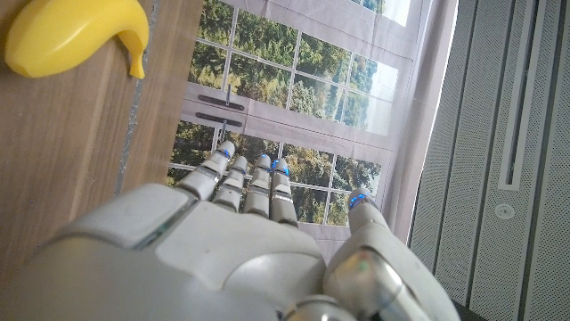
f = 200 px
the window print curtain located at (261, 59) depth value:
60.6 centimetres
